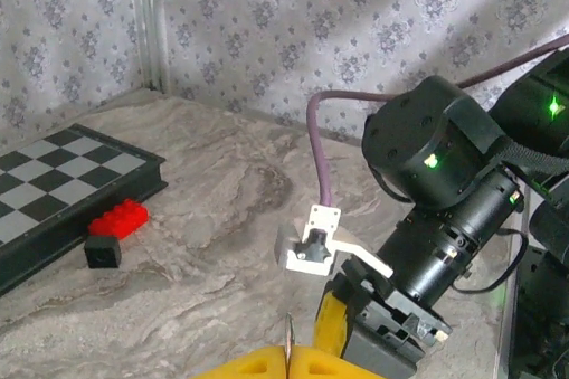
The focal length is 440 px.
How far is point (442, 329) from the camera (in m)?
0.291
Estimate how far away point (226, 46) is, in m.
0.844
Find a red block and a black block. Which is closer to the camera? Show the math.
Red block: pixel (129, 216), depth ≈ 51.7 cm
Black block: pixel (101, 247), depth ≈ 45.7 cm
Depths: 45.7 < 51.7
Closer to the camera: black block
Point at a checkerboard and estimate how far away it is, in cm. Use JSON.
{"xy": [48, 185], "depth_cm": 52.4}
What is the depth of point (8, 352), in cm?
38.4
